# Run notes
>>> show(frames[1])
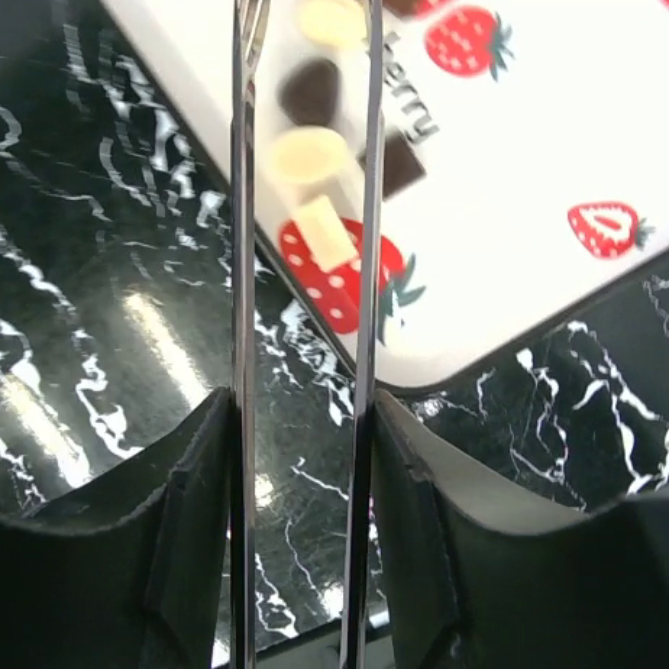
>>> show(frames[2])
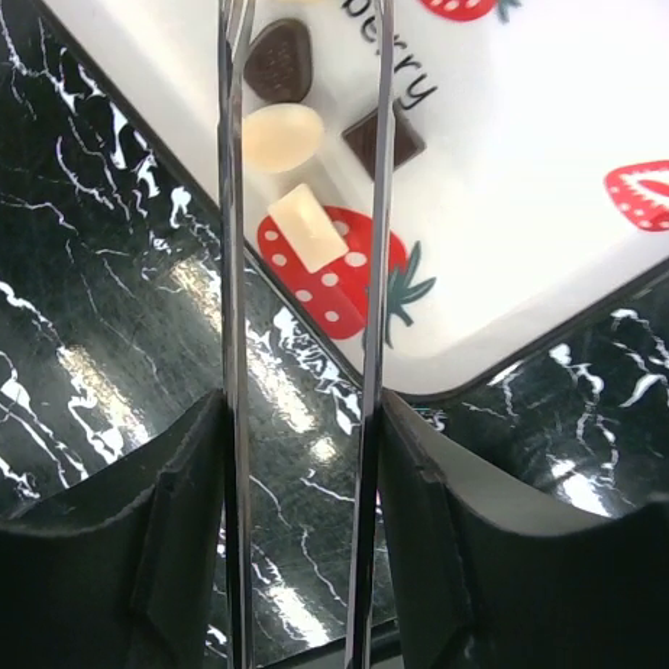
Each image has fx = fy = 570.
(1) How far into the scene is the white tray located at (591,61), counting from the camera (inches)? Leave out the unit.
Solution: 9.0
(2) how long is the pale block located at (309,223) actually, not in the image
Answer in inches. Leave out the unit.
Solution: 1.4
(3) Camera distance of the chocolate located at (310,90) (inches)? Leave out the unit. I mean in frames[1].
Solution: 11.2
